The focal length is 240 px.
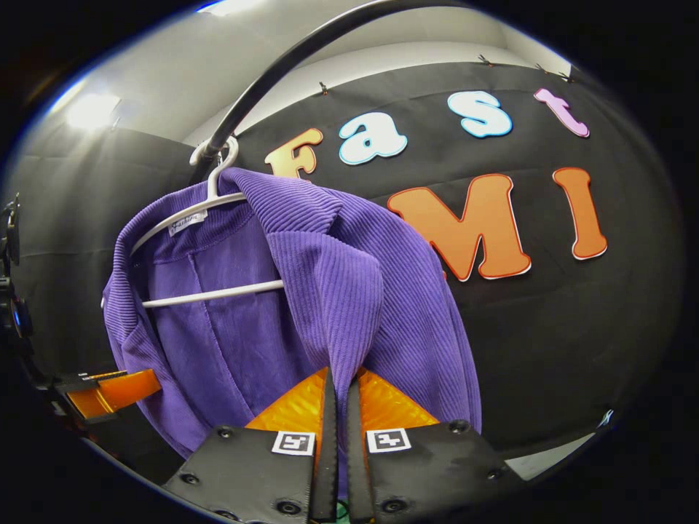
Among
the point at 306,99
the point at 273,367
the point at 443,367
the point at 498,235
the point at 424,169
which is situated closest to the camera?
the point at 443,367

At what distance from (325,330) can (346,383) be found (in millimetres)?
39

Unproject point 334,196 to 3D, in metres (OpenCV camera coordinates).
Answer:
(-0.011, -0.057, 0.171)

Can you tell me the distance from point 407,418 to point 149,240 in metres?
0.27

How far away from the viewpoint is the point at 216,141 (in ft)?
0.59

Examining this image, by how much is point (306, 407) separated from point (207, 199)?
0.689 ft

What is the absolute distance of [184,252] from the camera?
0.611 feet

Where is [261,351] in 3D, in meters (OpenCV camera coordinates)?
(-0.074, 0.086, 0.174)

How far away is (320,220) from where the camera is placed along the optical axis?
0.489 feet

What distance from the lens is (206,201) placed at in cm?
18.0

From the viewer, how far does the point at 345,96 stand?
31.25 inches

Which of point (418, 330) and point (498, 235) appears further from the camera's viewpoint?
point (498, 235)

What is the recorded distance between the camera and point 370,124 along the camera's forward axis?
2.442ft

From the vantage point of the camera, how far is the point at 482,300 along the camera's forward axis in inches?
23.13

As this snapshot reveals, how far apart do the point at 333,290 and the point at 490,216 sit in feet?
2.08

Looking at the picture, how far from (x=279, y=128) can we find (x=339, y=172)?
0.50 meters

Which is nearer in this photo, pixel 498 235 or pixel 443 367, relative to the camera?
pixel 443 367

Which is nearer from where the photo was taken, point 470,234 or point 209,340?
point 209,340

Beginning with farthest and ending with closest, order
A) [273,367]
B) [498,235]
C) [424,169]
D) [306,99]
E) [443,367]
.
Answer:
[306,99]
[424,169]
[498,235]
[273,367]
[443,367]

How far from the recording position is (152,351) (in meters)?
0.15

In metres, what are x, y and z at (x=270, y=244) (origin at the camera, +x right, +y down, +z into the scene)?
(-0.051, -0.013, 0.143)

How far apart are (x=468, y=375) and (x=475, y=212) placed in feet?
1.92

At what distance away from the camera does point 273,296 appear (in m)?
0.18
